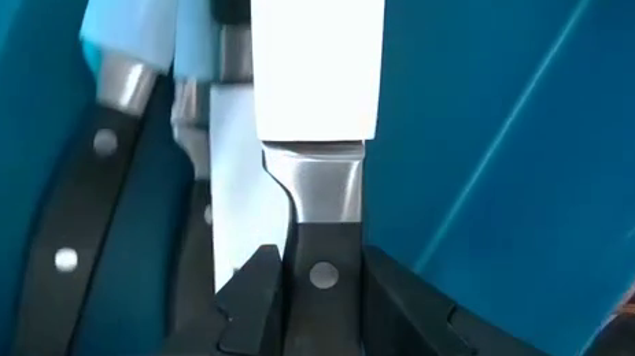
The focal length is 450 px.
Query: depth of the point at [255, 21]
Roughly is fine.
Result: About 0.08 m.
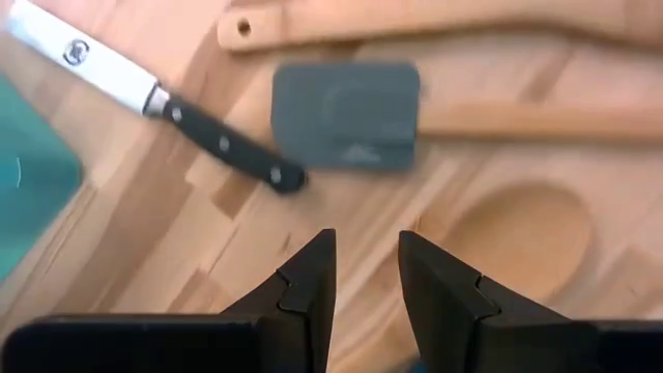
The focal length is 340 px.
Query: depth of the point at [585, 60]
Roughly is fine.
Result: About 0.18 m.
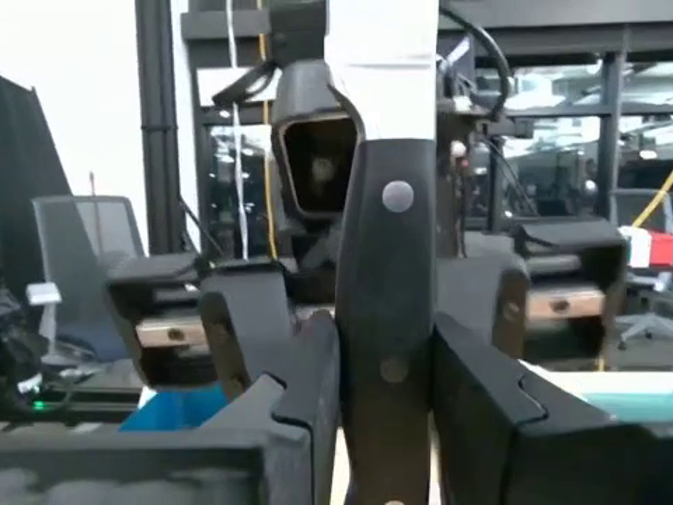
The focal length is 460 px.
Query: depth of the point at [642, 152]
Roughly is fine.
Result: About 3.44 m.
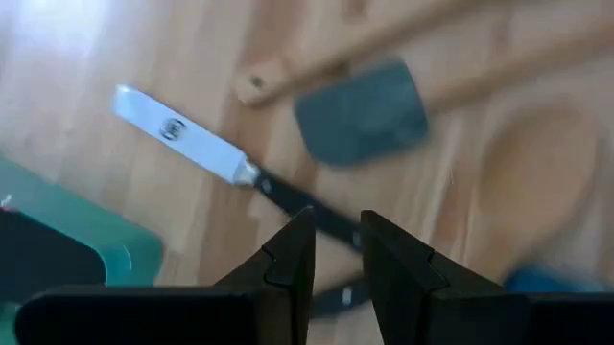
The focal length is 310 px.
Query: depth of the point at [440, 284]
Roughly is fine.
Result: About 0.06 m.
